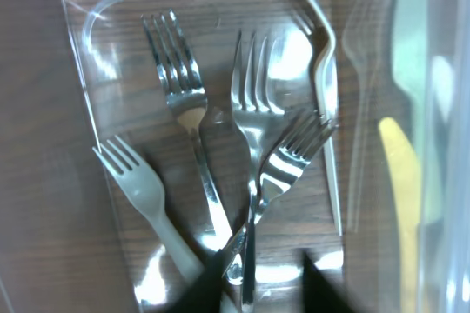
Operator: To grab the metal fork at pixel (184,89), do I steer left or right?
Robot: Left
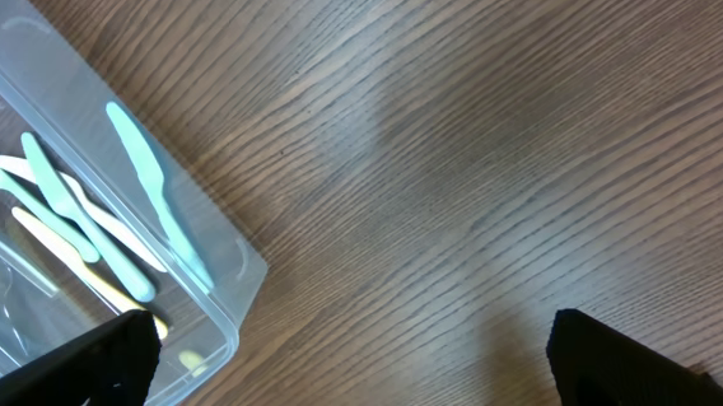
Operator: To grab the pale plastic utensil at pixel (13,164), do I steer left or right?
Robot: Left
